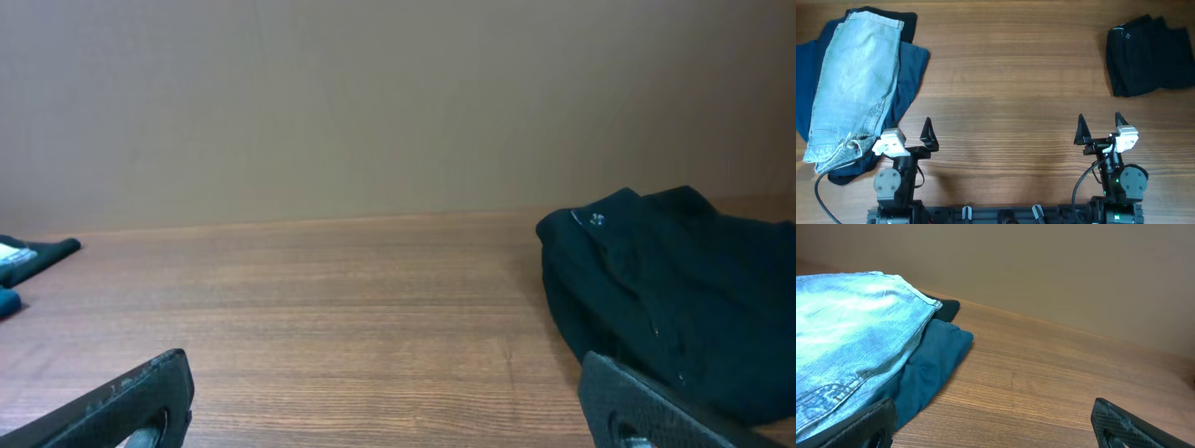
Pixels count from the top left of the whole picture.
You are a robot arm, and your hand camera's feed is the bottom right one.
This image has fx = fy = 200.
How far should the hand move laterally to line up with the blue garment at [936, 364]?
=> Left by 0.094 meters.
From the wrist camera, does the denim at [852, 342] show up left or right of the gripper?
=> Left.
how far till the fingertips are even with the blue garment at [936, 364]
=> 0.200 meters.
